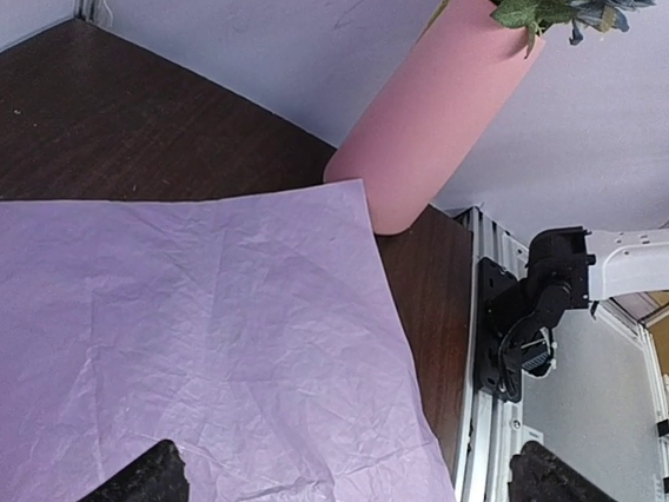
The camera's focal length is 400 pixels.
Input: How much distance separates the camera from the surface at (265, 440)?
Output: Along the camera's viewing axis, the surface at (265, 440) is 26.5 centimetres out.
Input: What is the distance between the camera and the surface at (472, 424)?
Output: The camera depth at the surface at (472, 424) is 36.0 centimetres.
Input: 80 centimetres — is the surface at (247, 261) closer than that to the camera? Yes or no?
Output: Yes.
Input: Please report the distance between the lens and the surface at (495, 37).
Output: From the viewpoint of this photo, the surface at (495, 37) is 26.8 centimetres away.
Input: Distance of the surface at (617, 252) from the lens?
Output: The surface at (617, 252) is at a depth of 32.4 centimetres.
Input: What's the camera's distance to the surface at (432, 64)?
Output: From the lens, the surface at (432, 64) is about 31.0 centimetres away.
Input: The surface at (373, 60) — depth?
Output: The surface at (373, 60) is at a depth of 49.0 centimetres.
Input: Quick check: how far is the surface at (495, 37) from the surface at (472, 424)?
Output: The straight-line distance between the surface at (495, 37) and the surface at (472, 424) is 36.0 centimetres.
